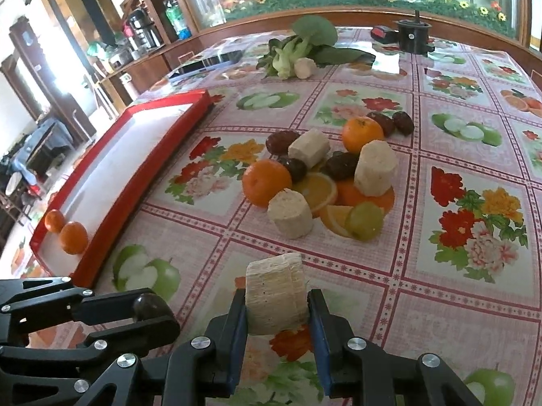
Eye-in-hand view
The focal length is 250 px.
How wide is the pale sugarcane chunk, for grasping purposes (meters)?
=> The width across the pale sugarcane chunk works out to 0.027 m.
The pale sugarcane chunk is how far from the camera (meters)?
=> The pale sugarcane chunk appears at a camera distance of 0.105 m.
